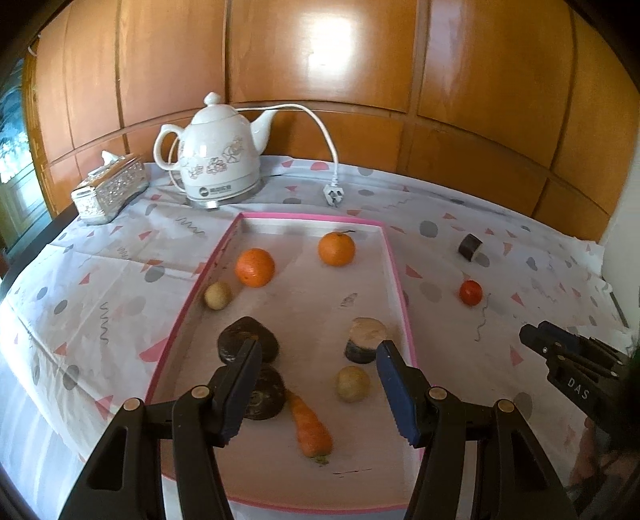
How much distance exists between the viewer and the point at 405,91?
13.51 inches

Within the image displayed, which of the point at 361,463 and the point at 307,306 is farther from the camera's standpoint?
the point at 307,306

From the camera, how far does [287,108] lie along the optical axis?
0.408 meters

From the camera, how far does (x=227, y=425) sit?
6.4 cm

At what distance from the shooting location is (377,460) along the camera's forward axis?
134 millimetres

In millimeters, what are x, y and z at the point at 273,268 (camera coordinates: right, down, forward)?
(-43, -10, 239)

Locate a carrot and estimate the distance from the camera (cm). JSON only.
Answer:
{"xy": [311, 428], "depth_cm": 13.7}

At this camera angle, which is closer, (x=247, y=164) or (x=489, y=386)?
(x=489, y=386)

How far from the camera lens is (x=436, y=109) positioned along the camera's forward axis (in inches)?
13.89

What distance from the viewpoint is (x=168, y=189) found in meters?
0.440

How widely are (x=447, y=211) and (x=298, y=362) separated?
1.276ft

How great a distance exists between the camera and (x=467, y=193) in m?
0.452

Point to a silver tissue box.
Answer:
(110, 190)

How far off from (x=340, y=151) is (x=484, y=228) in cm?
32.9

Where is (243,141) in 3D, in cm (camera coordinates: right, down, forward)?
(-11.9, -21.9, 33.6)

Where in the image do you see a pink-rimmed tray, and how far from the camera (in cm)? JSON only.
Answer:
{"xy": [389, 265], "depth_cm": 24.6}

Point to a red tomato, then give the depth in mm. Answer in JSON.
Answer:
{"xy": [470, 292], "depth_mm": 246}

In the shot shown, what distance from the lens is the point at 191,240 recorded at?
306 millimetres

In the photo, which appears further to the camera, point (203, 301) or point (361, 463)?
point (203, 301)

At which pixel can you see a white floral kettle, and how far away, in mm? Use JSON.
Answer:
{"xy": [218, 160], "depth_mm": 329}

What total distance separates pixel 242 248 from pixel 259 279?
83 millimetres

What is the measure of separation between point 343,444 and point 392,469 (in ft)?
0.135
